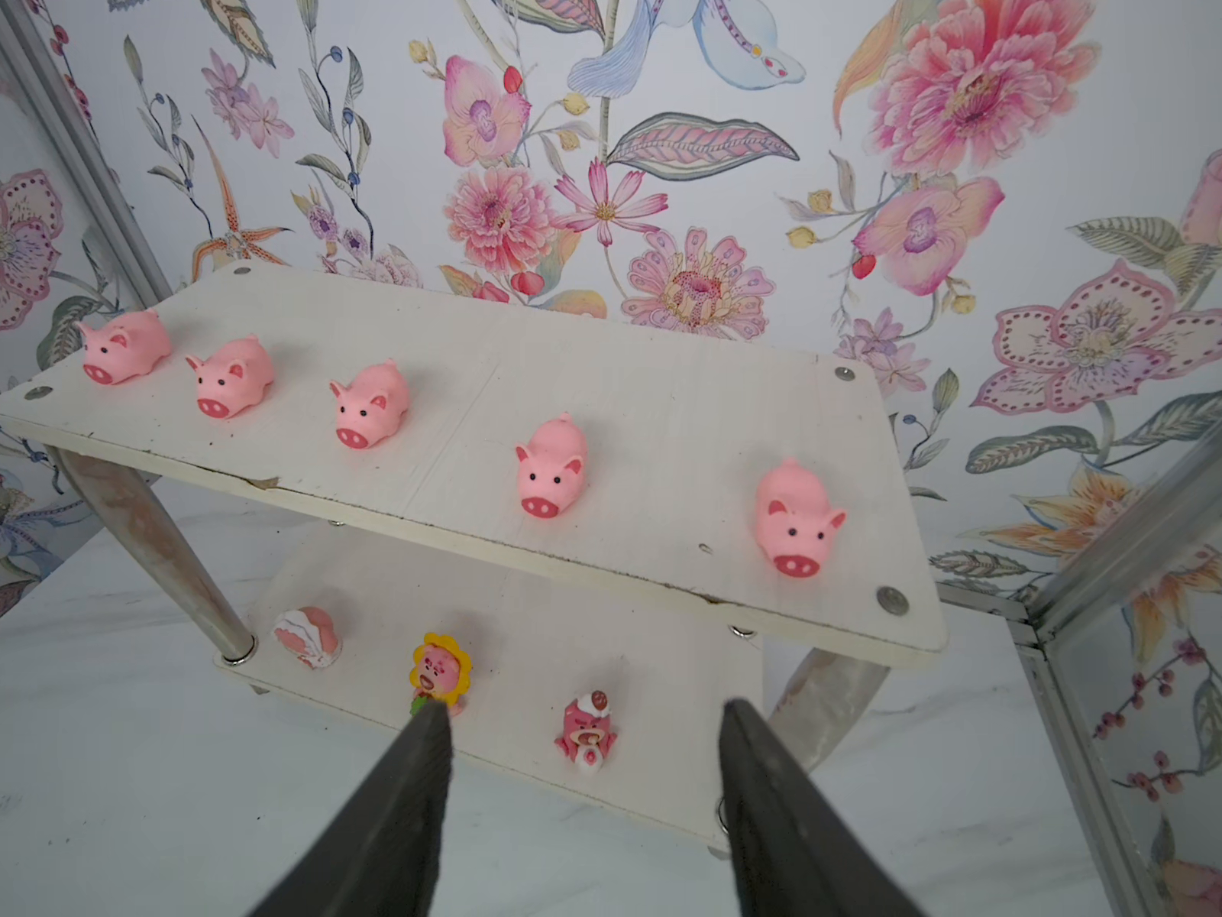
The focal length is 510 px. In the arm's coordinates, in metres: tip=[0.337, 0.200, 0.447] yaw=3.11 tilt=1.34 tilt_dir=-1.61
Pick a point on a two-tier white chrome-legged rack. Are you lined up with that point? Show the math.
Two-tier white chrome-legged rack: pixel (592, 616)
Spot straight below the gripper: (578, 863)
Gap right in the image ≈ 0.014 m
Gap up in the image ≈ 0.252 m
Image right, in the arm's axes = (cos(yaw), sin(yaw)) = (cos(3.11), sin(3.11)) = (-1.000, 0.032)
Image up, in the arm's axes = (-sin(yaw), cos(yaw)) = (-0.032, -1.000)
Move = gap right * image right + gap up * image up = 0.014 * (-1.000, 0.032) + 0.252 * (-0.032, -1.000) = (-0.022, -0.252) m
Target = tip + move = (0.337, 0.200) + (-0.022, -0.252) = (0.315, -0.052) m
Distance to move = sqrt((-0.022)^2 + (-0.252)^2) = 0.253 m
Lined up (within 0.02 m)? 0.253 >= 0.02, so no
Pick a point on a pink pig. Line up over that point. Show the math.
Pink pig: pixel (795, 529)
Spot straight below the gripper: (578, 863)
Gap right in the image ≈ 0.088 m
Gap up in the image ≈ 0.100 m
Image right, in the arm's axes = (cos(yaw), sin(yaw)) = (cos(3.11), sin(3.11)) = (-1.000, 0.032)
Image up, in the arm's axes = (-sin(yaw), cos(yaw)) = (-0.032, -1.000)
Move = gap right * image right + gap up * image up = 0.088 * (-1.000, 0.032) + 0.100 * (-0.032, -1.000) = (-0.091, -0.097) m
Target = tip + move = (0.337, 0.200) + (-0.091, -0.097) = (0.246, 0.103) m
Distance to move = sqrt((-0.091)^2 + (-0.097)^2) = 0.133 m
Lined up already (within 0.02 m)? 0.133 >= 0.02, so no
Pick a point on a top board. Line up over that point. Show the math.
Top board: pixel (693, 412)
Spot straight below the gripper: (578, 863)
Gap right in the image ≈ 0.065 m
Gap up in the image ≈ 0.201 m
Image right, in the arm's axes = (cos(yaw), sin(yaw)) = (cos(3.11), sin(3.11)) = (-1.000, 0.032)
Image up, in the arm's axes = (-sin(yaw), cos(yaw)) = (-0.032, -1.000)
Move = gap right * image right + gap up * image up = 0.065 * (-1.000, 0.032) + 0.201 * (-0.032, -1.000) = (-0.071, -0.199) m
Target = tip + move = (0.337, 0.200) + (-0.071, -0.199) = (0.266, 0.001) m
Distance to move = sqrt((-0.071)^2 + (-0.199)^2) = 0.211 m
Lined up already (within 0.02 m)? 0.211 >= 0.02, so no
